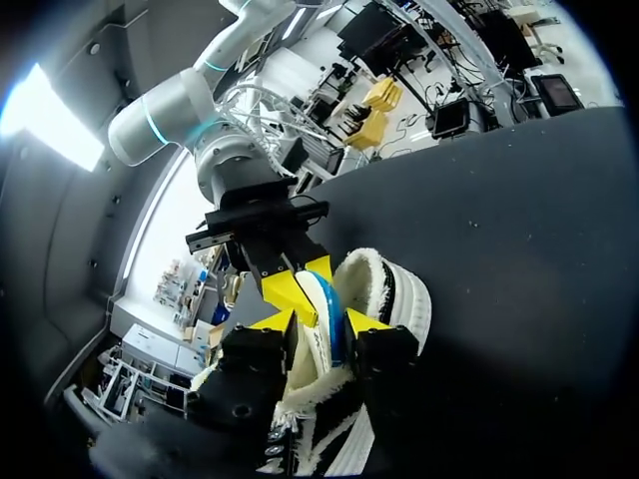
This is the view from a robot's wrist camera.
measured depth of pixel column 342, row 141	2.24 m
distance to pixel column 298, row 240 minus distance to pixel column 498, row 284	0.07 m
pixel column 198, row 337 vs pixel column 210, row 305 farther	Pixel column 210, row 305
